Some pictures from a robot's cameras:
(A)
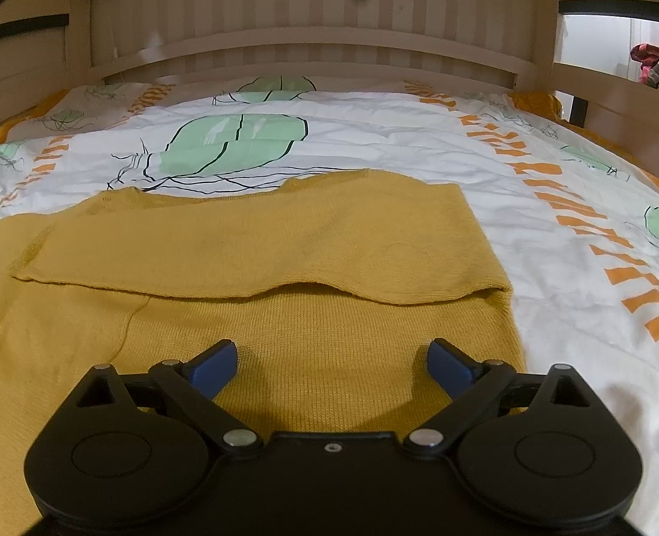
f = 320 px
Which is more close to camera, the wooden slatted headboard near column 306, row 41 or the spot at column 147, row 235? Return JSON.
{"answer": "spot at column 147, row 235"}
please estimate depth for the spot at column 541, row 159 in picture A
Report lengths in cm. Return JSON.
{"answer_cm": 36.3}
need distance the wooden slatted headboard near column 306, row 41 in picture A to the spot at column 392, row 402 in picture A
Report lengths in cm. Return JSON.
{"answer_cm": 113.6}
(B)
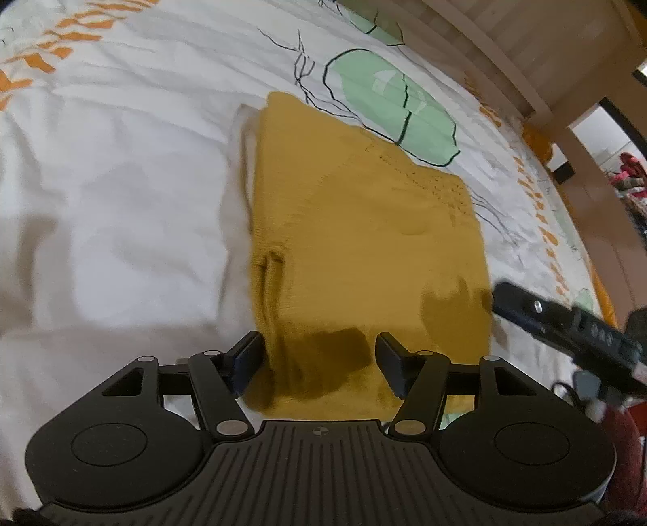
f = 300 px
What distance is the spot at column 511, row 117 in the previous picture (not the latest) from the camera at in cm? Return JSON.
{"answer_cm": 58.4}
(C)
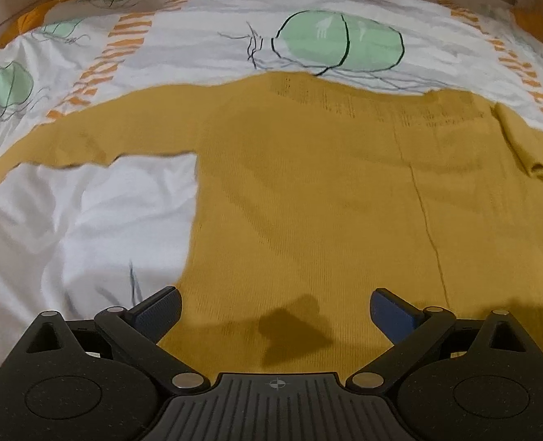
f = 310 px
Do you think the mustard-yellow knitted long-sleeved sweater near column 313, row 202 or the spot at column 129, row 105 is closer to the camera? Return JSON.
{"answer": "mustard-yellow knitted long-sleeved sweater near column 313, row 202"}
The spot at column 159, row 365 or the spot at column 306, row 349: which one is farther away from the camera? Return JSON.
{"answer": "spot at column 306, row 349"}
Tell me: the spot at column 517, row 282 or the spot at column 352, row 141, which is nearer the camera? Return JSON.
{"answer": "spot at column 517, row 282"}
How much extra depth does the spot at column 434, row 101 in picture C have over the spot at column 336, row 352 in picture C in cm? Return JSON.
{"answer_cm": 16.0}
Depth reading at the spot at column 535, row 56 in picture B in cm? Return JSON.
{"answer_cm": 74.1}
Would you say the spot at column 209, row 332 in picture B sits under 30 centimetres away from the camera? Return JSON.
{"answer": true}
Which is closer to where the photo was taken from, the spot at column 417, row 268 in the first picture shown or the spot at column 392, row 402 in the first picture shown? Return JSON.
{"answer": "spot at column 392, row 402 in the first picture shown"}
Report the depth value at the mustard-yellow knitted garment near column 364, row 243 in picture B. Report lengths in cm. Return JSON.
{"answer_cm": 17.8}
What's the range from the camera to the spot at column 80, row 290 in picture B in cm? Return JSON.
{"answer_cm": 10.4}
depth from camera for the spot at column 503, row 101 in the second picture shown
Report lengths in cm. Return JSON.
{"answer_cm": 91.2}
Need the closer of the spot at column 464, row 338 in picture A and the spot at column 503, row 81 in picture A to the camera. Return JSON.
{"answer": "spot at column 464, row 338 in picture A"}
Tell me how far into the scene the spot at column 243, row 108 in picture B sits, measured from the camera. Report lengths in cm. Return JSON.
{"answer_cm": 21.3}
